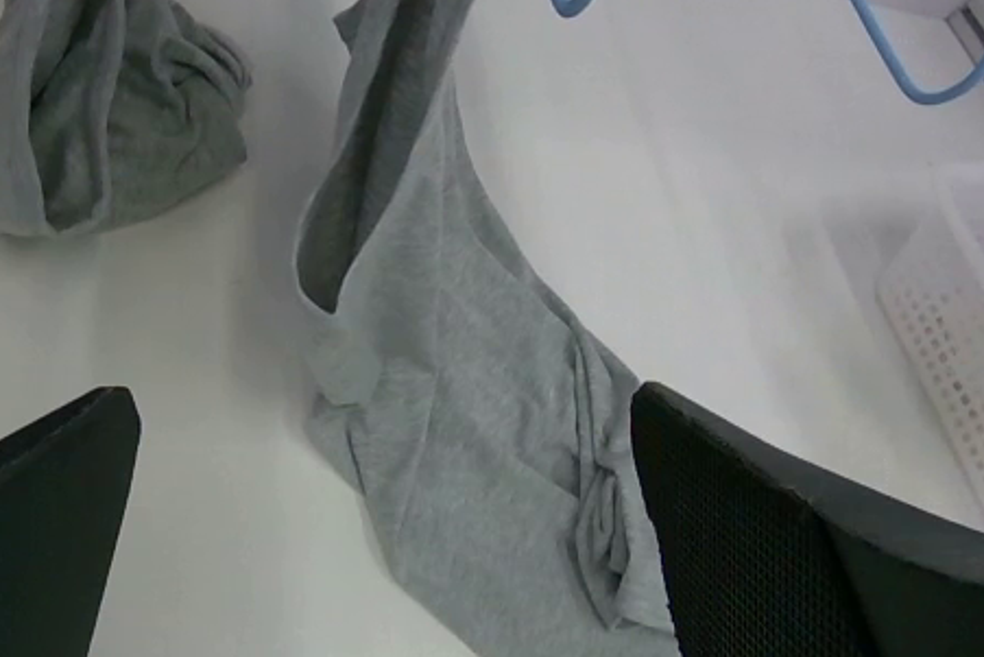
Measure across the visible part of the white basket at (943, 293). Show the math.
Actual span ~ 20.8 cm
Opposite edges: (968, 166), (968, 474)
Span in pixels = 474 - 166 = 308 px
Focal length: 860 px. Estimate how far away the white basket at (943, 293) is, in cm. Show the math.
Depth = focal length * actual span / span in pixels = 860 * 20.8 / 308 = 58.1 cm
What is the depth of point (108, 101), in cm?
36.8
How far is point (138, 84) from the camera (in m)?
0.467
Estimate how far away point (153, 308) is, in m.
0.468
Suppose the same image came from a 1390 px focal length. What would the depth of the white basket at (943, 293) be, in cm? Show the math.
Depth = focal length * actual span / span in pixels = 1390 * 20.8 / 308 = 93.9 cm
